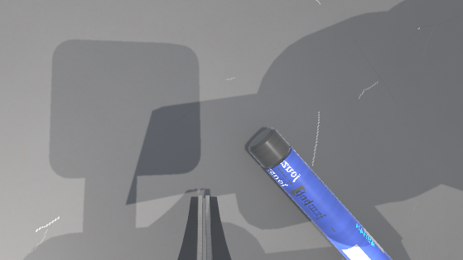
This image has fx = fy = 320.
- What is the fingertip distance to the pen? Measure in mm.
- 34 millimeters
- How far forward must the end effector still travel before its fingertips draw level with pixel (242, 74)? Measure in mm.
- 28 millimeters
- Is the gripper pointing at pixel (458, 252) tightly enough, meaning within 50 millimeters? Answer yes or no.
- no
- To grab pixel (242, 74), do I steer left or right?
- right
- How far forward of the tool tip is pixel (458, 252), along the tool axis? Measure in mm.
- 14 millimeters
